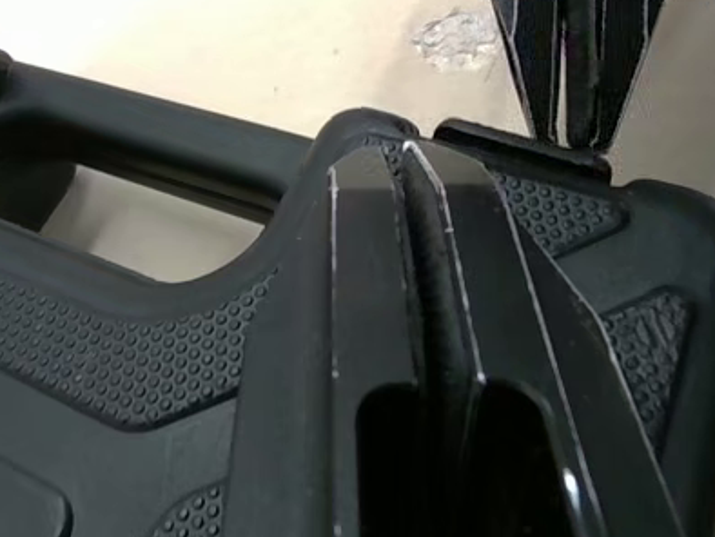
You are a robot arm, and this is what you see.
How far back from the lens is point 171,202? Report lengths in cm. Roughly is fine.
About 20cm from the camera.

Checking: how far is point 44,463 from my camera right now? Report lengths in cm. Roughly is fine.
It's roughly 10cm from the lens.

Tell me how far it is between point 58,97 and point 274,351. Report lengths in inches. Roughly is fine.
Best guess: 5in.

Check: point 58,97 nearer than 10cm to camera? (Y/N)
N

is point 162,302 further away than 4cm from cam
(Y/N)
Y

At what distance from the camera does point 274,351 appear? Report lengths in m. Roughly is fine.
Close to 0.07m.

